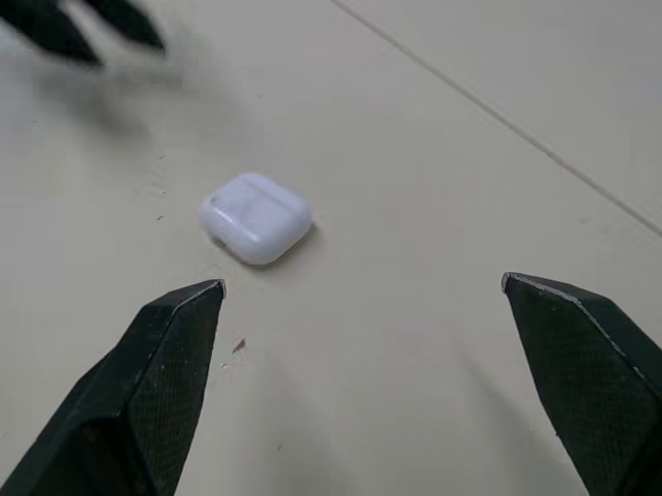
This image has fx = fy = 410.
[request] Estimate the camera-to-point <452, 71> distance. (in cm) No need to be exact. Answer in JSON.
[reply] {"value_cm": 27}
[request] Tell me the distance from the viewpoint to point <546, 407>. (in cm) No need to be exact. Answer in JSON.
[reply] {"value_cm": 8}
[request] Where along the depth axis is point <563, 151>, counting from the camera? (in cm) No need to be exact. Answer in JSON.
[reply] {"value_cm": 23}
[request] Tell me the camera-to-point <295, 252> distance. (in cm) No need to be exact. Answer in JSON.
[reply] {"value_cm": 19}
